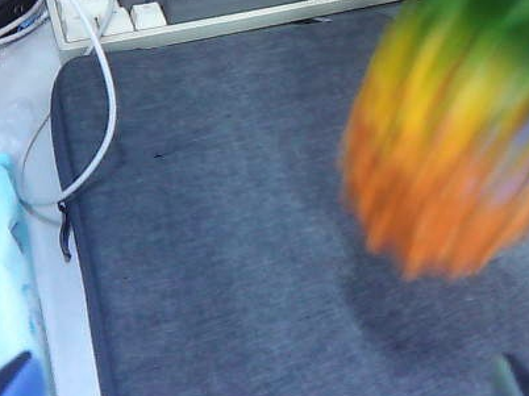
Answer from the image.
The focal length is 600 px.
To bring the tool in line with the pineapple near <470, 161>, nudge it right.
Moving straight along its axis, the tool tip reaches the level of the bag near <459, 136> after 126 mm.
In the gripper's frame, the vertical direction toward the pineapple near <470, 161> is down.
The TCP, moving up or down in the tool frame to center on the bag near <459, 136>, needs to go 32 mm down.
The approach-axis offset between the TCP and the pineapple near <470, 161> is 124 mm.
